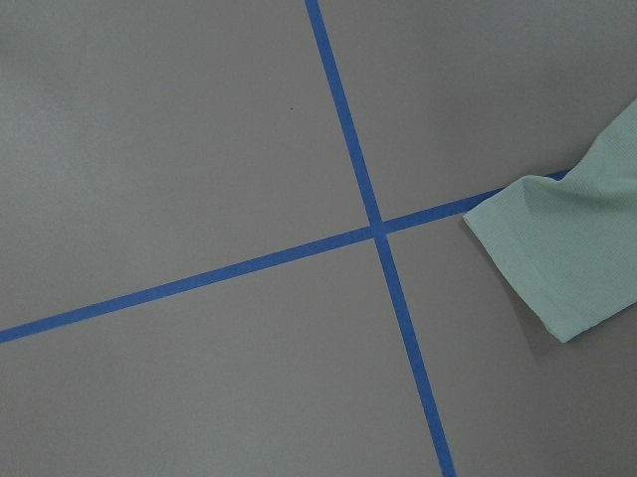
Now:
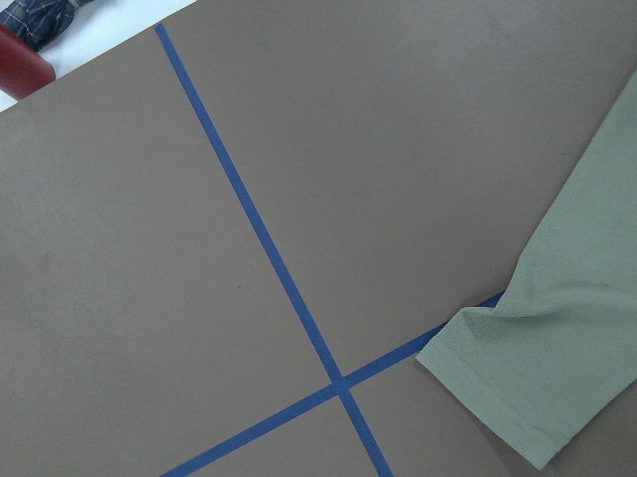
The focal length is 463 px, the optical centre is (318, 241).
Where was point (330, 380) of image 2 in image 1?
[369, 222]
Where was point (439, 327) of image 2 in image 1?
[495, 191]
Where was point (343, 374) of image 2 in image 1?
[384, 219]
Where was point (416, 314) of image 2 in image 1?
[473, 173]
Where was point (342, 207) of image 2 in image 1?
[421, 44]
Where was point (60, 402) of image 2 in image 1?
[82, 190]
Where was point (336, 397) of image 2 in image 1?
[371, 240]
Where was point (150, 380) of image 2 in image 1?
[181, 185]
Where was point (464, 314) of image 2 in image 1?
[524, 182]
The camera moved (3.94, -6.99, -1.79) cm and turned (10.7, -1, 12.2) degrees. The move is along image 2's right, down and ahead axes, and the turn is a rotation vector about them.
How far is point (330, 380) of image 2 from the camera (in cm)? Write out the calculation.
In image 1: (369, 222)
Lens distortion: small
Without the rotation = (369, 222) rotated by (-10.7, 1, -12.2) degrees = (382, 297)
Disparity in y = 297 - 380 = -83 px
Pixels from centre = 297 - 241 = 56 px
Depth = (focal length * move down - pixels from centre * move ahead) / disparity = (463 * (-6.99) - 56 * (-1.79)) / (-83) = (-3236.37 - (-100.24)) / (-83) = -3136.13 / (-83) = 37.8 cm
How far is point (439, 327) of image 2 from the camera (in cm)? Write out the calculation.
In image 1: (495, 191)
Lens distortion: small
Without the rotation = (495, 191) rotated by (-10.7, 1, -12.2) degrees = (497, 240)
Disparity in y = 240 - 327 = -87 px
Pixels from centre = 240 - 241 = -1 px
Depth = (focal length * move down - pixels from centre * move ahead) / disparity = (463 * (-6.99) - (-1) * (-1.79)) / (-87) = (-3236.37 - 1.79) / (-87) = -3238.16 / (-87) = 37.2 cm
